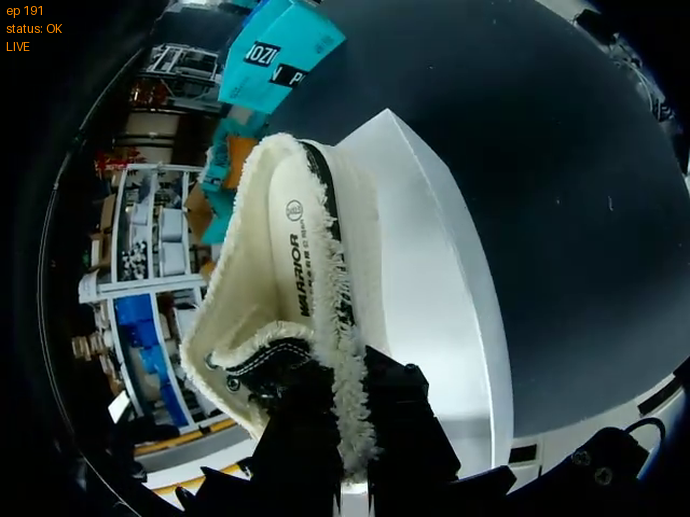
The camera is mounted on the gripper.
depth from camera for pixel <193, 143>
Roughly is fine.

226 cm

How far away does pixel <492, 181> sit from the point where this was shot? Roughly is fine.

21 cm

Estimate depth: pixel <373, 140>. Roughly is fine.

14 cm

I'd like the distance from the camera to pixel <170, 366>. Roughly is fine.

121 cm

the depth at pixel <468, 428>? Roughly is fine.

23 cm

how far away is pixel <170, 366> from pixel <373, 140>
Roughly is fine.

197 cm

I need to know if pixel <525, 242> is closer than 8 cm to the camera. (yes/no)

no

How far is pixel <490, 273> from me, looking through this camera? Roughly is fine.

21 cm

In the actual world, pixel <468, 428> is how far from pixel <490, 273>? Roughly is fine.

22 cm

